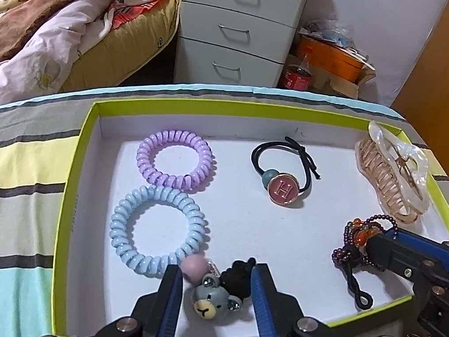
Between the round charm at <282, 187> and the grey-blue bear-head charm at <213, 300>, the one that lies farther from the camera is the round charm.
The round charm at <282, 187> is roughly 2.0 centimeters across.
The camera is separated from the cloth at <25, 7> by 47.6 centimeters.
